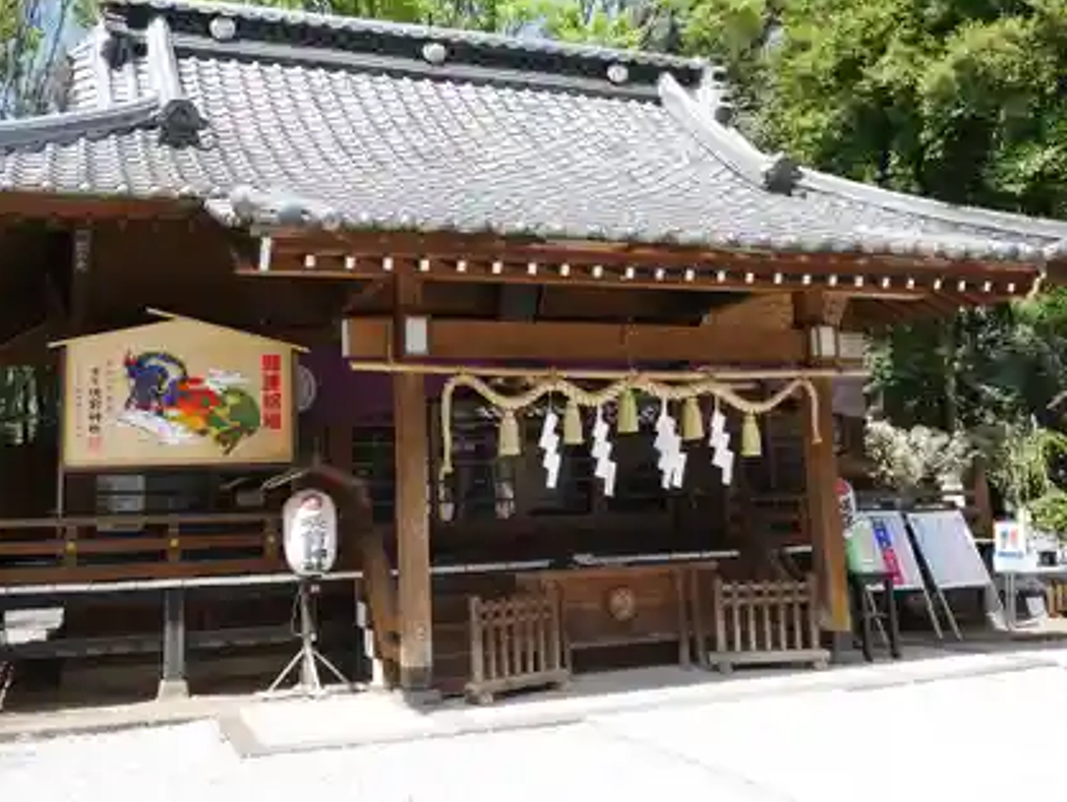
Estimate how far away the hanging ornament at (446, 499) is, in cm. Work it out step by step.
Edge pixels: (446, 478), (446, 522)
True span ≈ 38.0 cm
Apparent span = 522 - 478 = 44 px
Focal length ≈ 1080 px
Distance from the camera = focal length * true span / apparent span = 1080 * 38.0 / 44 = 932.7 cm
